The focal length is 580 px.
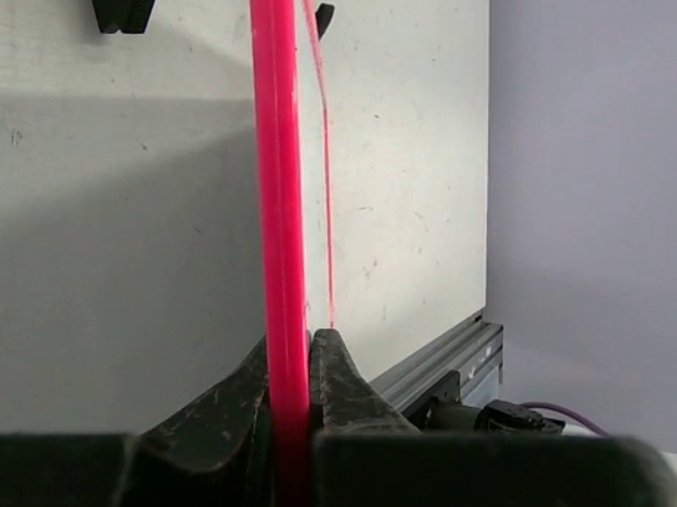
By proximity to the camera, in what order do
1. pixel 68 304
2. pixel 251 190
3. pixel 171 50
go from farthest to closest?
pixel 251 190 → pixel 171 50 → pixel 68 304

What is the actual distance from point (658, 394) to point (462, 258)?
12.70 inches

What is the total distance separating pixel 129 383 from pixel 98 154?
0.114 meters

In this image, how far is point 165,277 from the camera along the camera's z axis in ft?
1.003

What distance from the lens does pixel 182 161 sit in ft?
1.023

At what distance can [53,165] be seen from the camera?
24.8cm

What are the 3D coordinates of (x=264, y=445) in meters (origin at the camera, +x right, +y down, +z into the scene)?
(-0.011, 0.028, 0.082)

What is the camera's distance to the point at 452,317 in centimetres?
70.6

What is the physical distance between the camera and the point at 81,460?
0.104 feet

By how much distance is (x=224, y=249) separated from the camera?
345 mm

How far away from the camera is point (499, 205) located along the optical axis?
2.708 feet

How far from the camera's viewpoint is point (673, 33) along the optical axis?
0.700 meters

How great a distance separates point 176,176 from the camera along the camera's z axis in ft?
1.014

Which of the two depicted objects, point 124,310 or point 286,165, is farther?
point 124,310

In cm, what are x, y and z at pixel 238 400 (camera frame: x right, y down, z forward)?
(-1.6, 2.4, 9.3)

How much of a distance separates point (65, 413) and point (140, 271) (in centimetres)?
7.6

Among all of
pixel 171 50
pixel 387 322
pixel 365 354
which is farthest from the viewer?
pixel 387 322

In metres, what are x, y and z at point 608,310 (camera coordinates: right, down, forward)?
(0.361, 0.076, 0.776)

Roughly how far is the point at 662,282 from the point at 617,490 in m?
0.813

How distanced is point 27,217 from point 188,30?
136 millimetres

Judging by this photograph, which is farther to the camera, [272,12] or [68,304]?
[68,304]

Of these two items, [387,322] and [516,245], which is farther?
[516,245]

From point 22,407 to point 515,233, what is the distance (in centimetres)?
70.2
